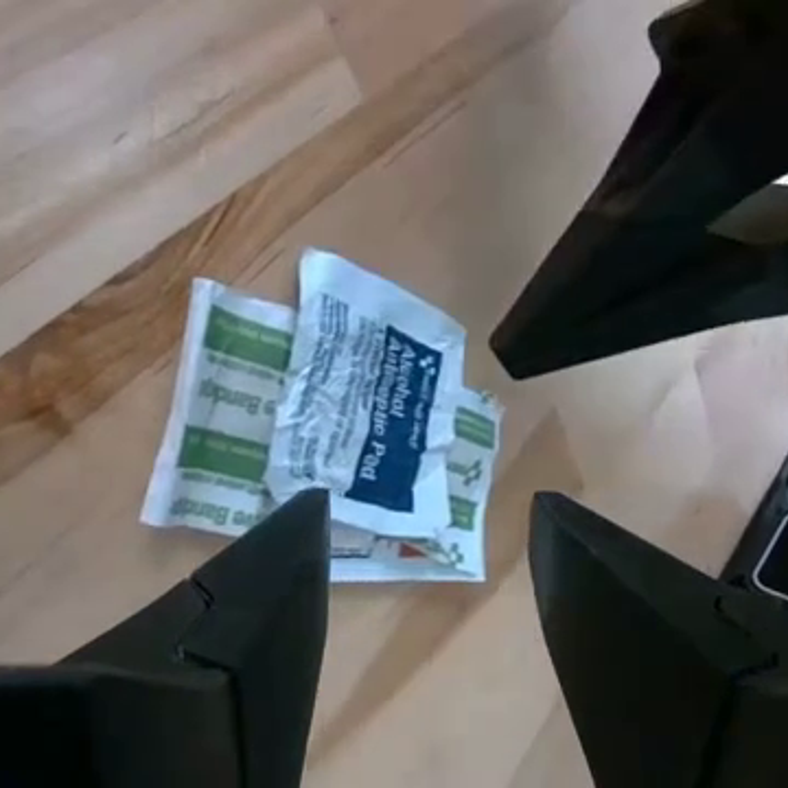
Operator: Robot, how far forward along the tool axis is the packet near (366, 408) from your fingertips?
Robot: The packet near (366, 408) is 3.5 centimetres ahead.
